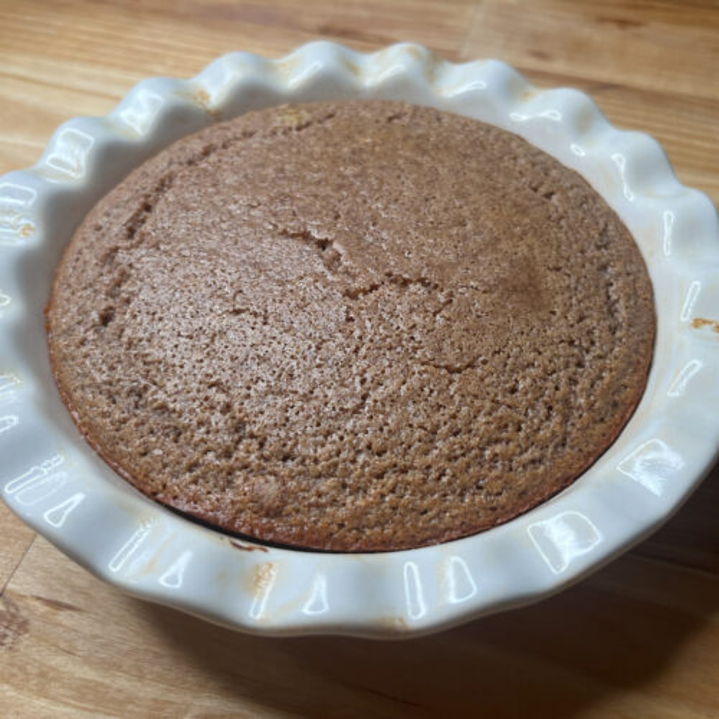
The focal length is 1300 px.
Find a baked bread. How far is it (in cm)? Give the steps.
Location: (353, 325)
Endpoints: (51, 325), (650, 325)
Size in pixels = 650 - 51 = 599 px
Actual size ≈ 22.5 cm
Distance from the camera = focal length × actual size / size in pixels = 1300 × 22.5 / 599 = 48.8 cm
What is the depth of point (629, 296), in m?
0.51
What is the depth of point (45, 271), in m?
0.53
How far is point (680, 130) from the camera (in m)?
0.65
